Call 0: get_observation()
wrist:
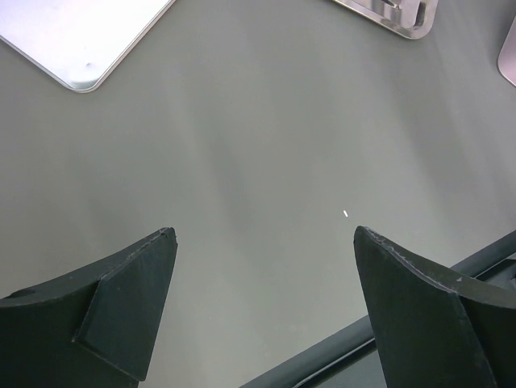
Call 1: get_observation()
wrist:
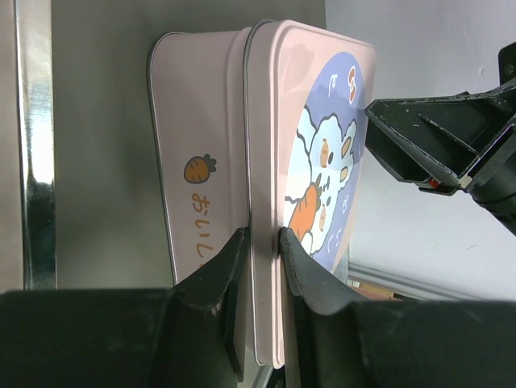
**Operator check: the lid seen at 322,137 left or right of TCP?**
Right, that's it.

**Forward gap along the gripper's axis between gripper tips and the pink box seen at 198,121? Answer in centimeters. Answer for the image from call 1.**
I'd say 2.5 cm.

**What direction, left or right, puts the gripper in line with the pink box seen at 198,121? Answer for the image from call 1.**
Left!

